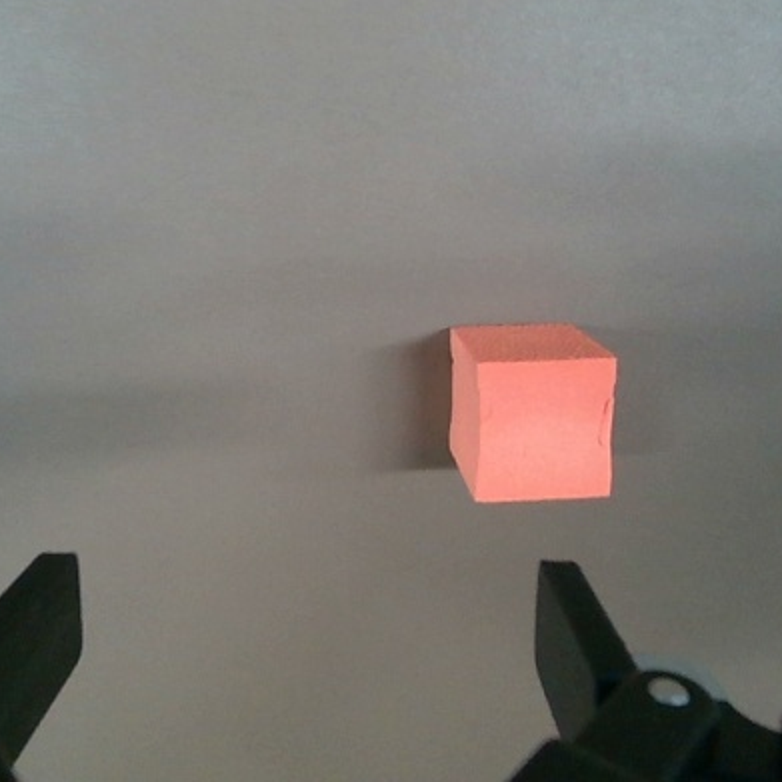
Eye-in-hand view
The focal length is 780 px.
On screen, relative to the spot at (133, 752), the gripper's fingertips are higher.
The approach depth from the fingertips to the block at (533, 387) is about 15.4 cm.
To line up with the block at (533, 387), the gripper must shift right.
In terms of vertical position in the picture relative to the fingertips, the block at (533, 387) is further up.
